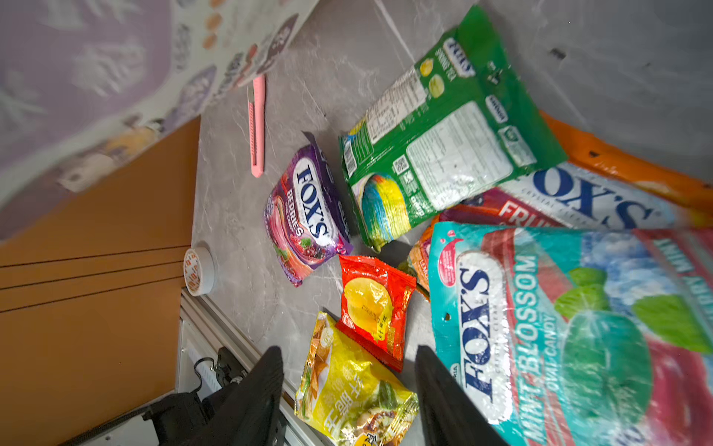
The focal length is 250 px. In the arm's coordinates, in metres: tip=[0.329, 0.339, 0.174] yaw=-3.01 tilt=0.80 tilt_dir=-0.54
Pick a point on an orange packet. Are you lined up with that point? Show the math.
Orange packet: at (617, 162)
Going straight down, the gripper lands at: (444, 286)
Offset right in the image ≈ 0.093 m
Offset up in the image ≈ 0.079 m
Image right, in the arm's axes = (cos(yaw), sin(yaw)) = (cos(-3.01), sin(-3.01)) = (-0.991, -0.131)
Image up, in the arm's axes = (-sin(yaw), cos(yaw)) = (0.131, -0.991)
Move = offset right × image right + offset up × image up = 0.093 × (-0.991, -0.131) + 0.079 × (0.131, -0.991) = (-0.082, -0.090) m
New position = tip + move = (0.329, 0.339) + (-0.082, -0.090) = (0.247, 0.249) m
Length of the move = √((-0.082)² + (-0.090)²) = 0.122 m
Lined up (within 0.02 m)? 0.122 ≥ 0.02, so no
